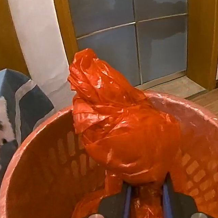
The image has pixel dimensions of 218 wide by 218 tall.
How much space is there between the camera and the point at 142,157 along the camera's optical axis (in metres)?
0.097

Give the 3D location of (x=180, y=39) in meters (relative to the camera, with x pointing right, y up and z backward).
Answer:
(0.536, 0.554, -1.513)

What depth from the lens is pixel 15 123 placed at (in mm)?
407

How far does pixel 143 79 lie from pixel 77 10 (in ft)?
2.433

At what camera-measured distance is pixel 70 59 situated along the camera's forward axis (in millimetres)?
981

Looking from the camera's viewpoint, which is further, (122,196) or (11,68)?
(11,68)

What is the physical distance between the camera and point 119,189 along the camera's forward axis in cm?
10.8

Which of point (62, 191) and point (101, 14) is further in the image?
point (101, 14)

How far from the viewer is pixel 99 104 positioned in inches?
4.45

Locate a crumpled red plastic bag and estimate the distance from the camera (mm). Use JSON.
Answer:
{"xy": [121, 124], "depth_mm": 103}

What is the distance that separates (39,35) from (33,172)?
77.8 centimetres

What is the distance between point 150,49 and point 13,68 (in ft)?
3.195

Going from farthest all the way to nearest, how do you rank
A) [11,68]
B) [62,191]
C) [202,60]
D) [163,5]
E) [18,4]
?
[202,60]
[163,5]
[11,68]
[18,4]
[62,191]

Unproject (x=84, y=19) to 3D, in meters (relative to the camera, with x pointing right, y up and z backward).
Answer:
(-0.164, 0.547, -1.200)

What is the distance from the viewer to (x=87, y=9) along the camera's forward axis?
1.171 metres

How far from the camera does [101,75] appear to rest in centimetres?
12.0

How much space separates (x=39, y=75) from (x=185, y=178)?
85.5 centimetres

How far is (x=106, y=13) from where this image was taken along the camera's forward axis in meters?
1.225
